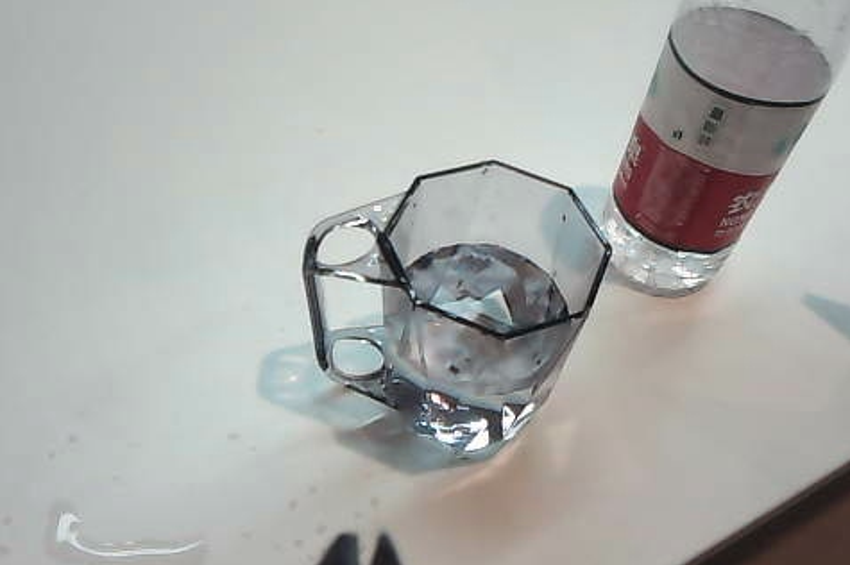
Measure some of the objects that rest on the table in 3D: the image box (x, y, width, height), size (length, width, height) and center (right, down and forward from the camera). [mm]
clear glass mug: [302, 161, 308, 295]; [100, 77, 100]; [11, 11, 332] mm

